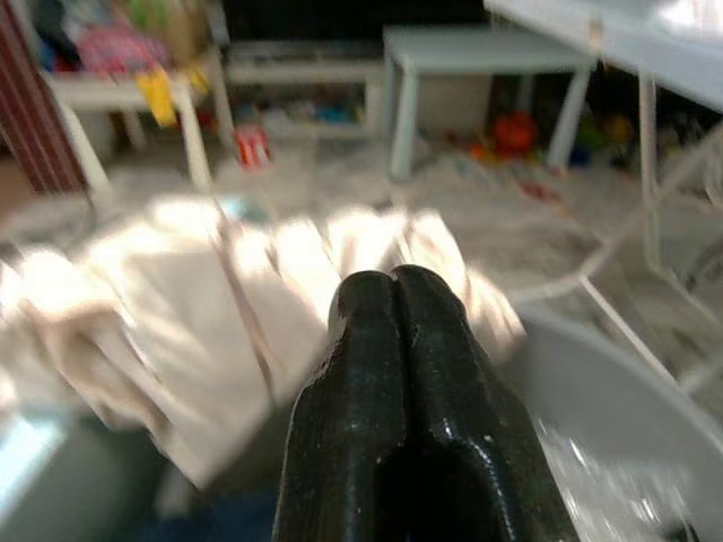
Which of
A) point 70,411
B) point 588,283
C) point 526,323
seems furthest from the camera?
point 588,283

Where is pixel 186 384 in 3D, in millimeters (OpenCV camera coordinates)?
(-87, 56, 225)

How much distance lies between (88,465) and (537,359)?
29.2 centimetres

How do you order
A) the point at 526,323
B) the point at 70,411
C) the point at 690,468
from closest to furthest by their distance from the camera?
1. the point at 70,411
2. the point at 690,468
3. the point at 526,323

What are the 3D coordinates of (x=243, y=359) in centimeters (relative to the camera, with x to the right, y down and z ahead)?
(-6.2, 4.6, 23.9)

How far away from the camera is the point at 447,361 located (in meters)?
0.06

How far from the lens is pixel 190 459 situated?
0.763ft

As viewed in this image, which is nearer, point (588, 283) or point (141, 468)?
point (141, 468)

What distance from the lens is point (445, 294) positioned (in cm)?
8.2

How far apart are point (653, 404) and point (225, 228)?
0.29 meters

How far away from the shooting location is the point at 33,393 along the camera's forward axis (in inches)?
7.95

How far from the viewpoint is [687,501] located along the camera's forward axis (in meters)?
0.27

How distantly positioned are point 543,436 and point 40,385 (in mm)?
315

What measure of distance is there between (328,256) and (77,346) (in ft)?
0.48

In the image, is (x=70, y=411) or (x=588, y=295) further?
(x=588, y=295)

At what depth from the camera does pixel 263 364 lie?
25.2 centimetres

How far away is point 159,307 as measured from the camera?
217 millimetres

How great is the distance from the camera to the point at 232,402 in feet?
0.79

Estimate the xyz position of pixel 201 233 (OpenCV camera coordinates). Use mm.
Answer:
(-79, -18, 224)

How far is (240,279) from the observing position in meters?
0.24

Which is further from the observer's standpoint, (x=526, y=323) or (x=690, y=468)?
(x=526, y=323)

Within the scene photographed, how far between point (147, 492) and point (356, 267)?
0.18 metres

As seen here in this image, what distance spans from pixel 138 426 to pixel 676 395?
0.31m
